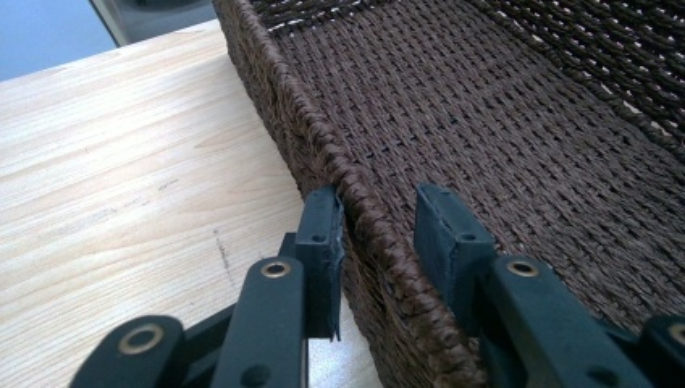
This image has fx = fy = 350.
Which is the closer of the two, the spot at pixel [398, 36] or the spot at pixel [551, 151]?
the spot at pixel [551, 151]
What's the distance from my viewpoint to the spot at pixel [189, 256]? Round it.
21 centimetres
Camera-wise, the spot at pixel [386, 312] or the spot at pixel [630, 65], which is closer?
the spot at pixel [386, 312]
